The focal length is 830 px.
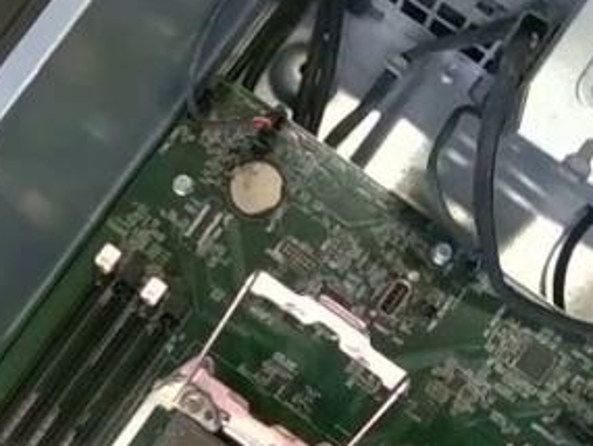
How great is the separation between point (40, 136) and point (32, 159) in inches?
0.54

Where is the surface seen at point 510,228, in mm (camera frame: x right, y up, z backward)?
(84, -3, -337)

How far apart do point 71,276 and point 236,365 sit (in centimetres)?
7.0

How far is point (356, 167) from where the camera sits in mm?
321

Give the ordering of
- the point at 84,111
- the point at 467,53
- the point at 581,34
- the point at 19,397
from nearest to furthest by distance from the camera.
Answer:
the point at 84,111, the point at 581,34, the point at 19,397, the point at 467,53

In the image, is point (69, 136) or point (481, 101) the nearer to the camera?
point (69, 136)

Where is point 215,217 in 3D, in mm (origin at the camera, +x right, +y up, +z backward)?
(-31, 2, -315)

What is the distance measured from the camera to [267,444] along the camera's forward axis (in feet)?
0.957

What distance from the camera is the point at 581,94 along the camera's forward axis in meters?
0.247

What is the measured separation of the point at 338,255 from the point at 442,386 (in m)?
0.062

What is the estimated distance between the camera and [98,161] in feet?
0.885

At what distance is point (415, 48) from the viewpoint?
343 mm

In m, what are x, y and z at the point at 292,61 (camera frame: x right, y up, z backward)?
(-0.002, 0.064, -0.345)

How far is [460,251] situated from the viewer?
1.048ft

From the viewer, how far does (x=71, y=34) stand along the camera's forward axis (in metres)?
0.174

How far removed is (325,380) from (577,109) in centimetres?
12.7

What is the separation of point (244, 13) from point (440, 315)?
0.442ft

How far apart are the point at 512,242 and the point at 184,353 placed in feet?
0.448

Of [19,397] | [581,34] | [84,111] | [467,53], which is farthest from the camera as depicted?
[467,53]

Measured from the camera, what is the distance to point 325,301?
0.312 metres

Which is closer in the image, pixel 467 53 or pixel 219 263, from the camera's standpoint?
pixel 219 263

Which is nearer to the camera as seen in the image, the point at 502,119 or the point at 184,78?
the point at 502,119

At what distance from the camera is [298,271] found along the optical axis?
1.029ft
